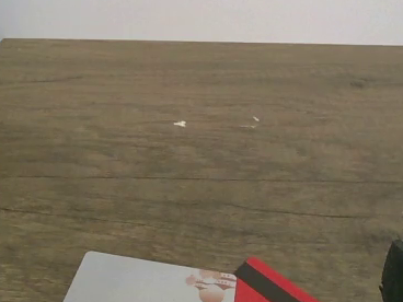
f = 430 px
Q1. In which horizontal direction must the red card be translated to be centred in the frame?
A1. Left.

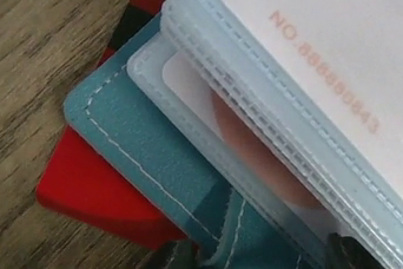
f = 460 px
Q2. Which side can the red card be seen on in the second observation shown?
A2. Left.

